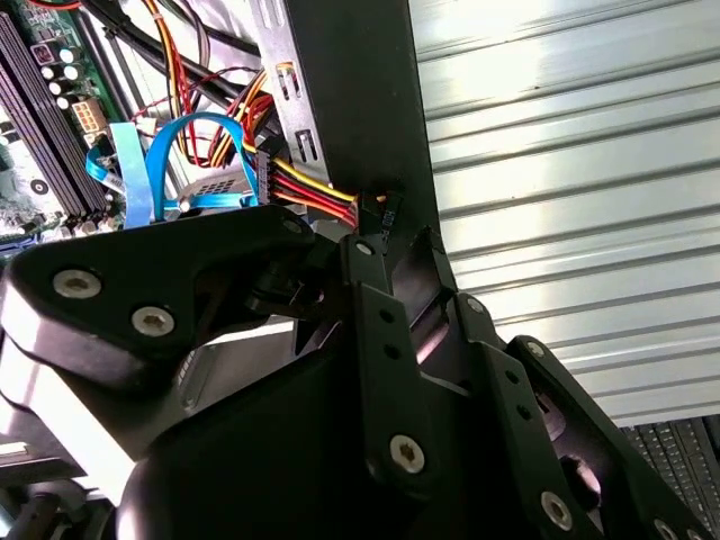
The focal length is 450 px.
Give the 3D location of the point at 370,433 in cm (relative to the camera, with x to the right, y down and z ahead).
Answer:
(0.2, 2.4, 6.5)

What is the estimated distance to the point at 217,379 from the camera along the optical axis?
291 mm

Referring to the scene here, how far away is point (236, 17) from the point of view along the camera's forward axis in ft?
0.948

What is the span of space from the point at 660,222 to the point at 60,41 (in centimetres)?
46.6

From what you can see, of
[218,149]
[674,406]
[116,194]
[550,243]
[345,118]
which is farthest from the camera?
[674,406]

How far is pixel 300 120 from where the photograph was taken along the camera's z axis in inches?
6.15

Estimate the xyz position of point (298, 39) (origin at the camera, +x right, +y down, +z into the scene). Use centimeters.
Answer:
(-1.9, -7.2, 14.0)

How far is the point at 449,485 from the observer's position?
0.071 m

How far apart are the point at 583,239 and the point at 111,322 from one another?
0.390m

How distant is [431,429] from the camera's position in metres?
0.071

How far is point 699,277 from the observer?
0.399 metres

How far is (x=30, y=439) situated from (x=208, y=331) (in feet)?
0.121

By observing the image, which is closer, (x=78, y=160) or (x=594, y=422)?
(x=594, y=422)

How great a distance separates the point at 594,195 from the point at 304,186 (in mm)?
289

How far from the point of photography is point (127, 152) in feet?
0.436

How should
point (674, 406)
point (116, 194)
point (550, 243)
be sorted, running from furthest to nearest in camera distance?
1. point (674, 406)
2. point (550, 243)
3. point (116, 194)

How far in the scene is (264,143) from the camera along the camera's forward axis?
0.517 ft

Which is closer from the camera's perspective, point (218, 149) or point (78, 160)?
point (218, 149)

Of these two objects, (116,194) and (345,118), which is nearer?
(345,118)

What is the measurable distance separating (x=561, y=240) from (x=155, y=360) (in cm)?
37.7

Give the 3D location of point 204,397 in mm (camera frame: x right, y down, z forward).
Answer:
(-96, 81, 275)

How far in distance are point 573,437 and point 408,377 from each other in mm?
49

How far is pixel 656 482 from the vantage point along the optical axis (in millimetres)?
88
